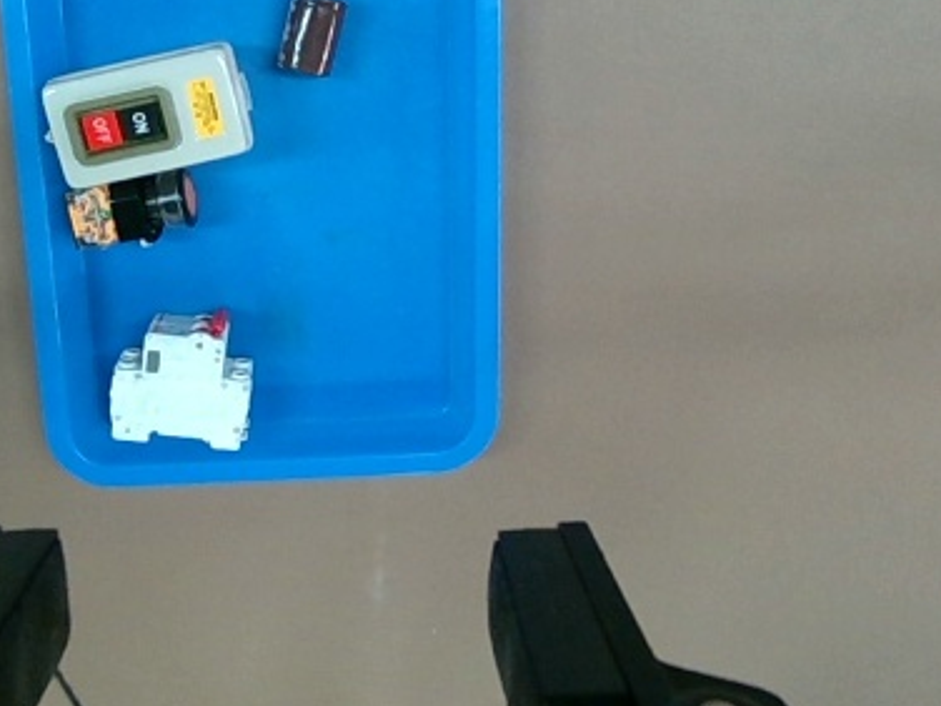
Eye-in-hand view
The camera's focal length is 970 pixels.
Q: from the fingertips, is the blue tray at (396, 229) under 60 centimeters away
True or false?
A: True
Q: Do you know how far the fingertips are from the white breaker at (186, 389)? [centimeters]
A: Looks like 39.3 centimeters.
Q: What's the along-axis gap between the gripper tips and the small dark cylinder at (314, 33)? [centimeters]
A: The small dark cylinder at (314, 33): 36.8 centimeters.
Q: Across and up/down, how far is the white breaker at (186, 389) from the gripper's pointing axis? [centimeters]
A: Go 7.7 centimeters left and 7.2 centimeters down.
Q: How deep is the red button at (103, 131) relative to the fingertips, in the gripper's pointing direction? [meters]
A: Approx. 0.338 meters.
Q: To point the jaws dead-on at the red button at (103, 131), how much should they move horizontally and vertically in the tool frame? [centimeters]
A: It's 11.1 centimeters left and 7.4 centimeters up in the gripper's frame.
